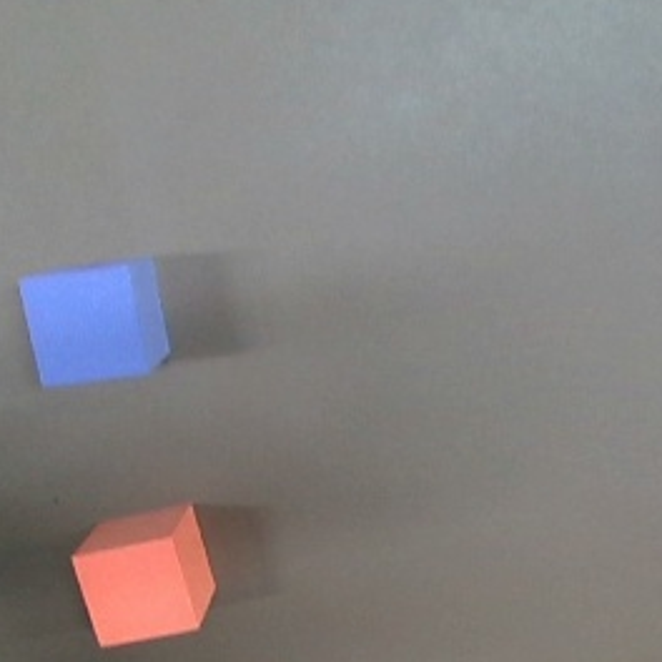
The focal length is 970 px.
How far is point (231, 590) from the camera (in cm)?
64.0
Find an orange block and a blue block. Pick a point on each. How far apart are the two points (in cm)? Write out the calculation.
Orange block: at (144, 570), depth ~ 56.5 cm
Blue block: at (94, 319), depth ~ 52.3 cm
Difference across the image ~ 14.1 cm
Depth difference = 56.5 - 52.3 = 4.2 cm
Straight-line distance = sqrt(difference across the image**2 + depth difference**2) = sqrt(14.1**2 + 4.2**2) = 14.7 cm
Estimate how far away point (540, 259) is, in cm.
57.5
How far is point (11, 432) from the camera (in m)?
0.607
